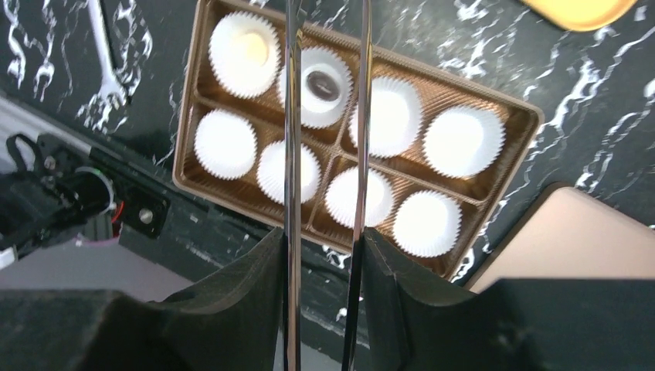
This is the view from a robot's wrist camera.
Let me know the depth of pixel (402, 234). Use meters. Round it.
Roughly 0.37 meters
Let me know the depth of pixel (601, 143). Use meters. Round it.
Roughly 0.33 meters
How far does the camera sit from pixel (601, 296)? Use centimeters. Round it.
Roughly 3 centimeters
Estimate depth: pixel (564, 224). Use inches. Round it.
Roughly 14 inches
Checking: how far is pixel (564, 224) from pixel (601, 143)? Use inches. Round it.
Roughly 4 inches
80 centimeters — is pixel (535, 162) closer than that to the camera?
Yep
